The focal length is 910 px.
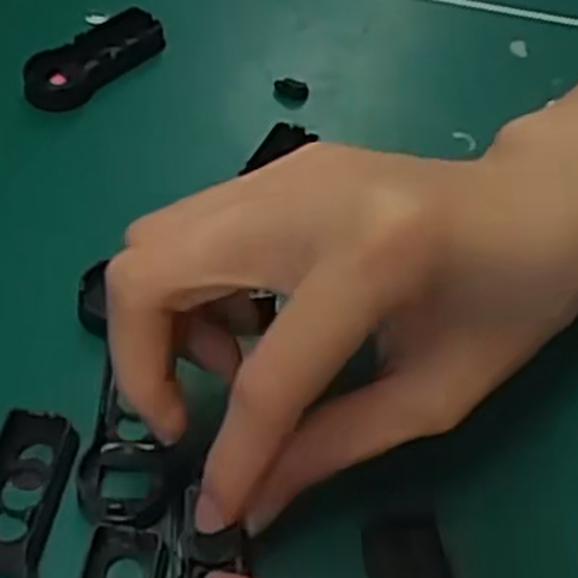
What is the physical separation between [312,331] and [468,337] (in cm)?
4.0

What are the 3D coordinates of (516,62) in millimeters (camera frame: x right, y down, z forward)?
(84, -84, 341)

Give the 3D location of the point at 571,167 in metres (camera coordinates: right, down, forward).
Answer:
(0.070, -0.030, 0.230)

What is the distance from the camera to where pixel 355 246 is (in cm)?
17.6

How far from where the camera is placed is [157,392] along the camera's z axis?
0.644 ft

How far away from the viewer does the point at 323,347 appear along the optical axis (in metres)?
0.181

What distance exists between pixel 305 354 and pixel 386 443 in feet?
0.128

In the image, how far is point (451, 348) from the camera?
201 mm

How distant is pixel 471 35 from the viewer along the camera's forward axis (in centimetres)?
35.2

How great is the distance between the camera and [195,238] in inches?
7.43

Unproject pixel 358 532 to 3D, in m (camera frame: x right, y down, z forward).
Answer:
(0.017, 0.059, 0.224)

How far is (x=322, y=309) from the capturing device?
180 mm

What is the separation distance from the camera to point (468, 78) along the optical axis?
33.9cm

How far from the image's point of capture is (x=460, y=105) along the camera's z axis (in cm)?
33.0

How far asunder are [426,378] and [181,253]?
0.061 metres
